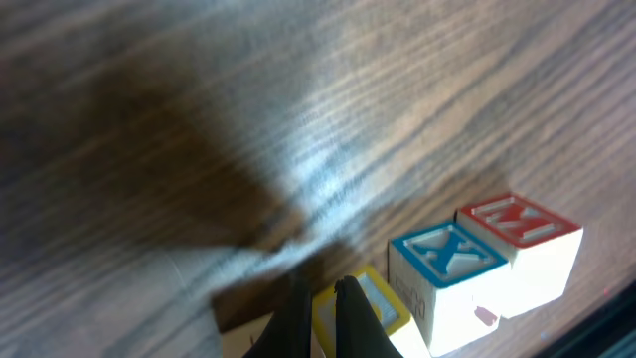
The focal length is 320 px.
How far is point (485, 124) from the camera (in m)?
0.12
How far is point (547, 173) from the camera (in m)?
0.14
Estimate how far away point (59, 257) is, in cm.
8.4
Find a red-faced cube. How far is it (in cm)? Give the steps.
Location: (529, 233)
Opposite edges: (505, 194), (555, 299)
Size in pixels = √((555 - 505)² + (299 - 194)²) = 116 px
Actual size ≈ 4.3 cm
Depth = focal length · actual size / size in pixels = 320 · 4.3 / 116 = 11.9 cm
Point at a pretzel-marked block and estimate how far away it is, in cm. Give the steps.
Location: (449, 271)
Opposite edges: (428, 227), (479, 337)
Size in pixels = √((479 - 428)² + (337 - 227)²) = 121 px
Actual size ≈ 4.2 cm
Depth = focal length · actual size / size in pixels = 320 · 4.2 / 121 = 11.1 cm
